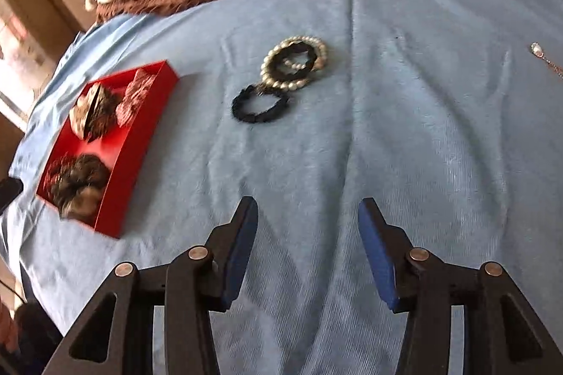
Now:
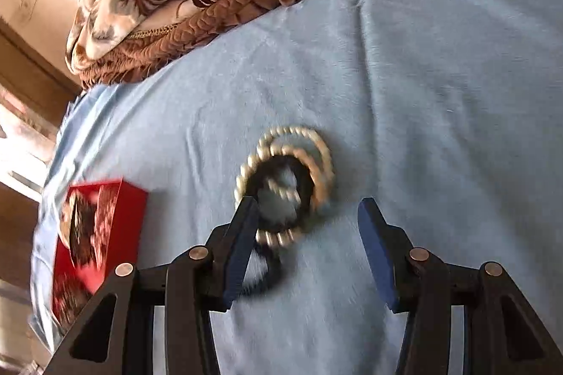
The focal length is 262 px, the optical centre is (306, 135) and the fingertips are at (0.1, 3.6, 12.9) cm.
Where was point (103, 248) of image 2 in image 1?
[133, 108]
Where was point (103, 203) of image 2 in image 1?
[138, 80]
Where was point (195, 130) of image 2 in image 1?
[229, 39]
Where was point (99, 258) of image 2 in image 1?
[127, 116]
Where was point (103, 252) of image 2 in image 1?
[133, 110]
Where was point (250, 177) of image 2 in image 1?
[274, 57]
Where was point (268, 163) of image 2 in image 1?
[287, 49]
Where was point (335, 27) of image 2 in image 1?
out of view
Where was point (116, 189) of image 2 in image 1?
[157, 69]
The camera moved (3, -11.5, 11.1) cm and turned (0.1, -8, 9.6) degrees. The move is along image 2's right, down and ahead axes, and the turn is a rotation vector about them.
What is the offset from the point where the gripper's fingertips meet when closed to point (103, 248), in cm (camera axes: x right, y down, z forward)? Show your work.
In image 1: (133, 108)
Lens distortion: too large to triangulate
Estimated depth ≈ 18.5 cm
Right of the camera ≈ -20.6 cm
Down from the camera ≈ 11.5 cm
Offset = (right, down, depth) - fingertips = (-20.6, 11.5, 18.5) - (0.1, 3.6, 12.9) = (-20.7, 7.9, 5.6) cm
Would closing now pinch that exact spot? no
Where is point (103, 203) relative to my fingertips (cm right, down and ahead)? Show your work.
In image 1: (138, 80)
Lens distortion: too large to triangulate
Estimated depth ≈ 21.4 cm
Right of the camera ≈ -22.2 cm
Down from the camera ≈ 7.5 cm
Offset = (right, down, depth) - fingertips = (-22.2, 7.5, 21.4) - (0.1, 3.6, 12.9) = (-22.3, 3.9, 8.5) cm
Would closing now pinch that exact spot? no
